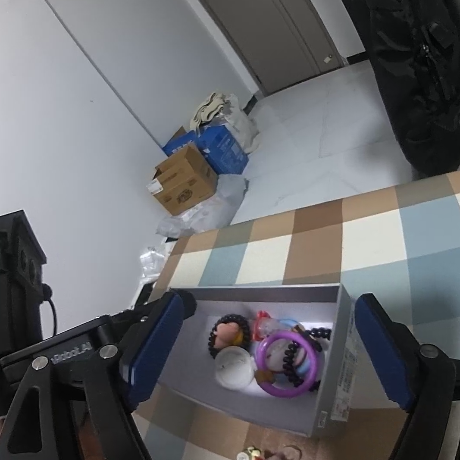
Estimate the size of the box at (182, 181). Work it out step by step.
Physical size ≈ 29.1 cm
Edges: (157, 200), (207, 163)
Apparent size = √((207 − 157)² + (200 − 163)²) = 62 px
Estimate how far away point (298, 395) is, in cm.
17.5
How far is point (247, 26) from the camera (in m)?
1.90
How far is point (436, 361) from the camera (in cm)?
6.0
